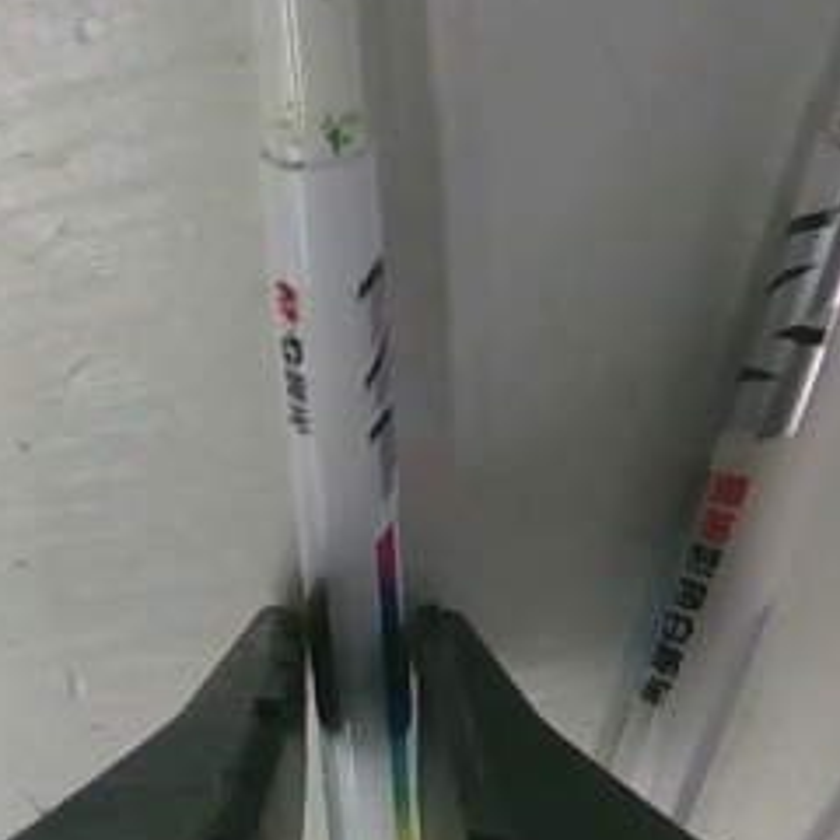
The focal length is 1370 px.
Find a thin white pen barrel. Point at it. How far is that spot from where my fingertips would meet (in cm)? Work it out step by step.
Where the fingertips would meet: pixel (363, 637), depth ≈ 14.9 cm
Thin white pen barrel: pixel (327, 274), depth ≈ 12.0 cm
Forward = object depth − fingertip depth = 12.0 − 14.9 = -2.9 cm
Right of the fingertips ≈ -0.3 cm
Down from the fingertips ≈ -3.5 cm
Distance = √(forward² + right² + down²) = √((-2.9)² + (-0.3)² + (-3.5)²) = 4.6 cm
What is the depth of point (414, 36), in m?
0.115
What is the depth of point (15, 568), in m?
0.148
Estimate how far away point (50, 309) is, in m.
0.131
